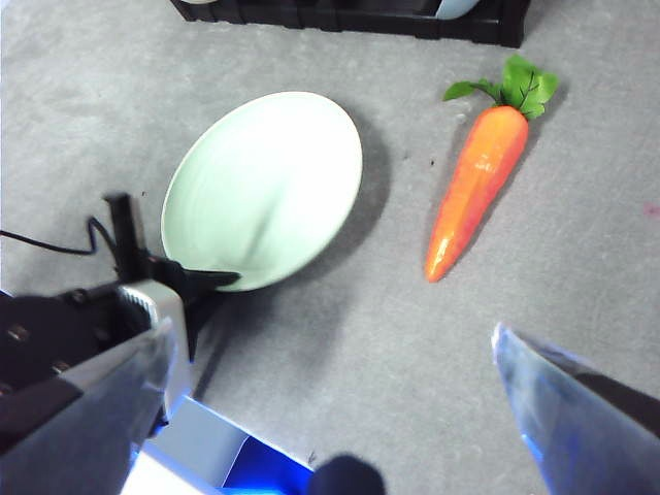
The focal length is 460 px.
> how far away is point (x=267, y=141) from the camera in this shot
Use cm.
45cm
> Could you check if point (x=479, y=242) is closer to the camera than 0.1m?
no
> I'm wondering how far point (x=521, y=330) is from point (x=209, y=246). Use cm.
28cm
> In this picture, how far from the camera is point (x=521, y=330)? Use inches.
13in
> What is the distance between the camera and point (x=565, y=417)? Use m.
0.10m
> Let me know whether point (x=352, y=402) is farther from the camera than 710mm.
no
